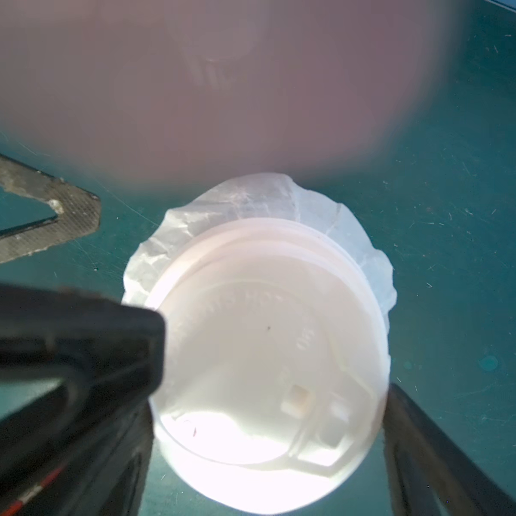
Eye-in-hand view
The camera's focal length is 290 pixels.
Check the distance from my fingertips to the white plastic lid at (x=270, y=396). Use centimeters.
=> 1.1 centimeters
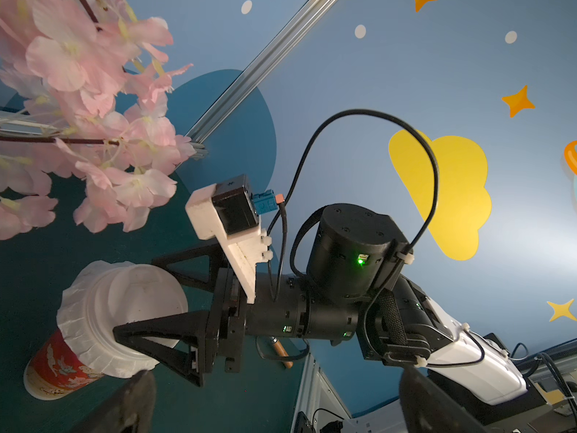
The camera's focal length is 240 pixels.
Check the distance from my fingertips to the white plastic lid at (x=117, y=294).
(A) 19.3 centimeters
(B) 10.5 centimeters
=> A
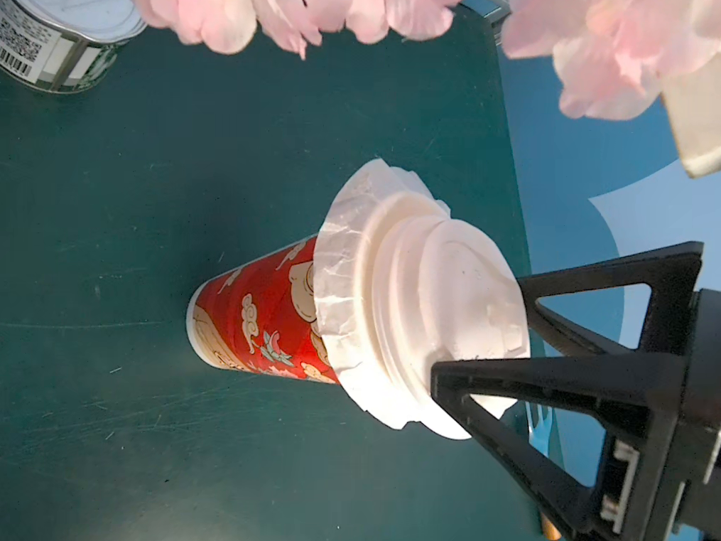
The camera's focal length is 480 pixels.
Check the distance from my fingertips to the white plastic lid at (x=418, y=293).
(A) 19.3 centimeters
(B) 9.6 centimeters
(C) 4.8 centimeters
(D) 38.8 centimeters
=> B
